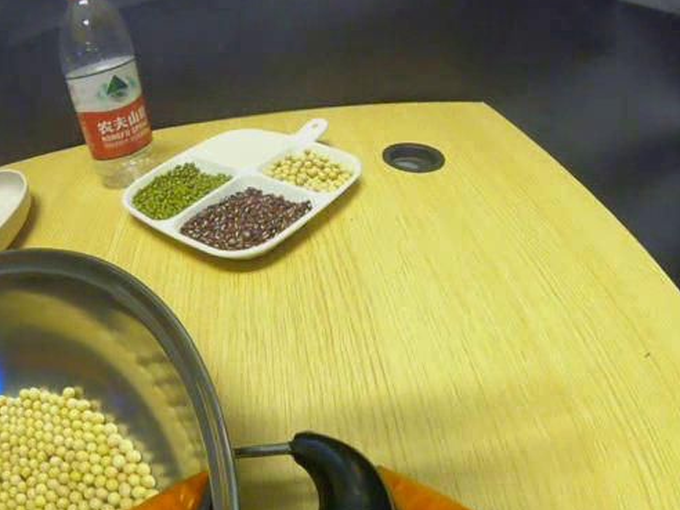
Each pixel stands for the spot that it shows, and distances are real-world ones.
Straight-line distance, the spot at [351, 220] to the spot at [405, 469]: 19.5 centimeters.
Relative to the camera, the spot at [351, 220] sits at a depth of 30.9 centimeters.
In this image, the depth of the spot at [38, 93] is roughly 40.7 centimeters.
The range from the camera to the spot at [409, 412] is 18.8 centimeters.
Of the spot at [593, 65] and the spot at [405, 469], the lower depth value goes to the spot at [405, 469].
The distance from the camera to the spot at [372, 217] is 31.2 centimeters.
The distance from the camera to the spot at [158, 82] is 43.7 centimeters.
